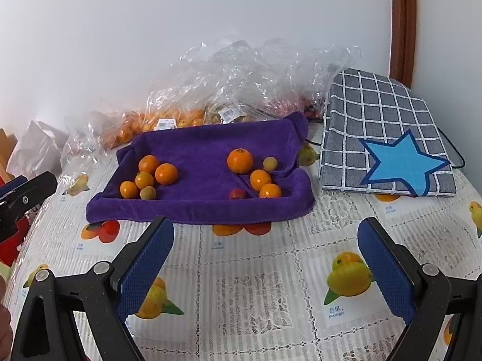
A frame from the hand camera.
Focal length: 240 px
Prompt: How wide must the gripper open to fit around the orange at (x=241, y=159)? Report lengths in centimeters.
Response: 4.4 centimeters

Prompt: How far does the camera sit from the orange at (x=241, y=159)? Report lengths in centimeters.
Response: 38.5 centimeters

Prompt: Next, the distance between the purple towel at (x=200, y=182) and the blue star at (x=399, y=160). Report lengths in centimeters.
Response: 34.0 centimeters

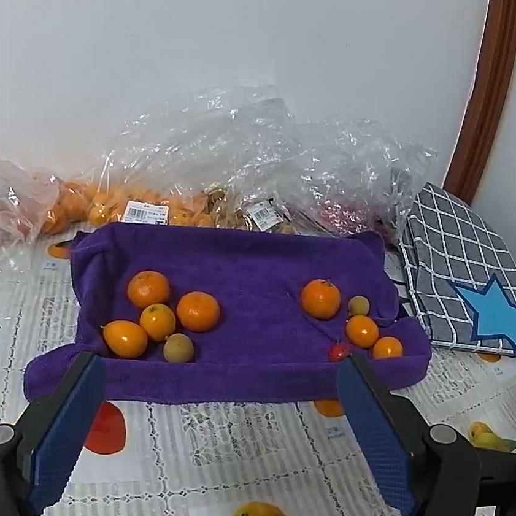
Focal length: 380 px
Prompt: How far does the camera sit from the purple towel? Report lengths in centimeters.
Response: 35.1 centimeters

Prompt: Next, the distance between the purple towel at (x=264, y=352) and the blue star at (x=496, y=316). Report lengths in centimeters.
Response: 33.7 centimeters

